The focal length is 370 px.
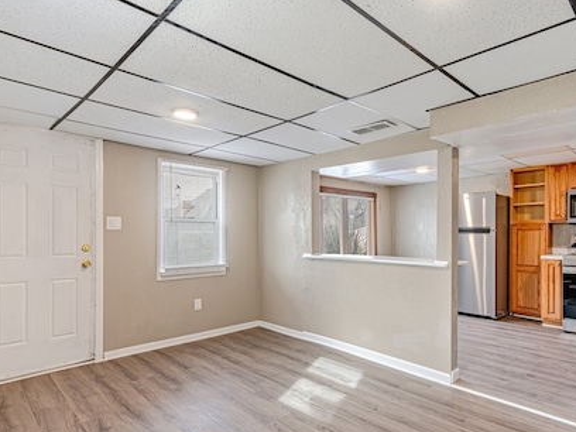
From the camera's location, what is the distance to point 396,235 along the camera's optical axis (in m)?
7.18

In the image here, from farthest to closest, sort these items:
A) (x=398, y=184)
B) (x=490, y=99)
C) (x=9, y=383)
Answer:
1. (x=398, y=184)
2. (x=9, y=383)
3. (x=490, y=99)

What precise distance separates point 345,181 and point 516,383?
4060 millimetres

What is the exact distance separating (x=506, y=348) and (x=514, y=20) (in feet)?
11.8

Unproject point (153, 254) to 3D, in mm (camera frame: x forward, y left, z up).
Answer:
(4222, 1493, -445)

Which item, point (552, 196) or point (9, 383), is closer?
point (9, 383)

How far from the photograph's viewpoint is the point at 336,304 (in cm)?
411

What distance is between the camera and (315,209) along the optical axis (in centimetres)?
448

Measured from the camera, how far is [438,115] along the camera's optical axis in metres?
2.76

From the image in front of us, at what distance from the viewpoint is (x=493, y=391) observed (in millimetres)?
2805

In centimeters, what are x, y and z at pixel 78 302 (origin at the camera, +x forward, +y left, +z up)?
(373, 204, -86)

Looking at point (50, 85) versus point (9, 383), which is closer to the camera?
point (50, 85)

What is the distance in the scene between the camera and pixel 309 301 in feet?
14.5

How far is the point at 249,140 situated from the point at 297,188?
1.09 m

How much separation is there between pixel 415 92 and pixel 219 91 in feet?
4.31

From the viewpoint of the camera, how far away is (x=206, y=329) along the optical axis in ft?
15.0

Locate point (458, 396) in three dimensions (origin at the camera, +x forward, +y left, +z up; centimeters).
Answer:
(278, -137, -144)

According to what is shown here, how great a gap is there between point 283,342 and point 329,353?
673 mm

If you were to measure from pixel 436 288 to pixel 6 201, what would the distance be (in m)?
3.88

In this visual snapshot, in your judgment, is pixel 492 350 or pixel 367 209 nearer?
pixel 492 350

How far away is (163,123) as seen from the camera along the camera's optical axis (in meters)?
3.25

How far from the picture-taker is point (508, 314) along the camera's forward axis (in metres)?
5.48

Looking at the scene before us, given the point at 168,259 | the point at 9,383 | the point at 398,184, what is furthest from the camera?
the point at 398,184
